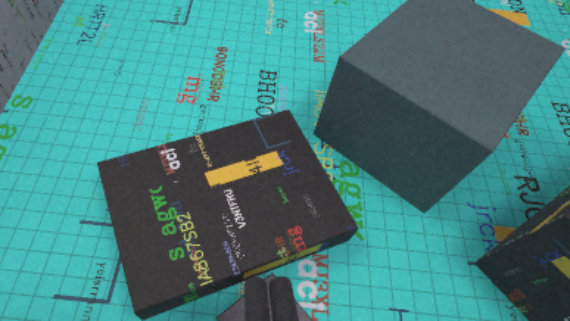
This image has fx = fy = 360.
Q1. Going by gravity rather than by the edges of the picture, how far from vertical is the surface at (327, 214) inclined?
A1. Around 90 deg.

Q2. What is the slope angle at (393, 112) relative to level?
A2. Around 90 deg.

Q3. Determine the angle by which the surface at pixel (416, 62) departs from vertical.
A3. Around 90 deg.

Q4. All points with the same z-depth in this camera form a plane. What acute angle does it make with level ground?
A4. Around 35 deg.

